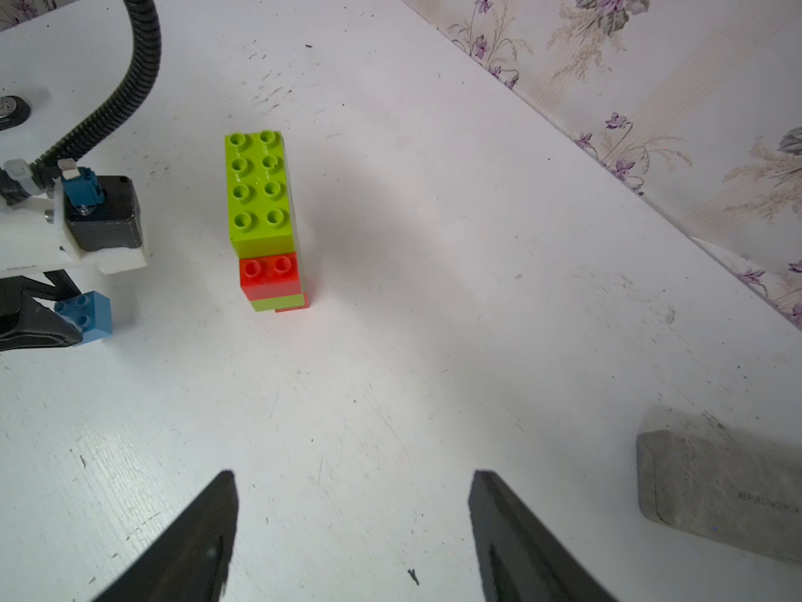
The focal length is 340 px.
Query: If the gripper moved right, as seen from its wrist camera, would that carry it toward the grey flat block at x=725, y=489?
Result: yes
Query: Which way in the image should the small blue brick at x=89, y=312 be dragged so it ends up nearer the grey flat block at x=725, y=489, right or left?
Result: right
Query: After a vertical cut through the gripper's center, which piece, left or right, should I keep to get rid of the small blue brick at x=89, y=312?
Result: right
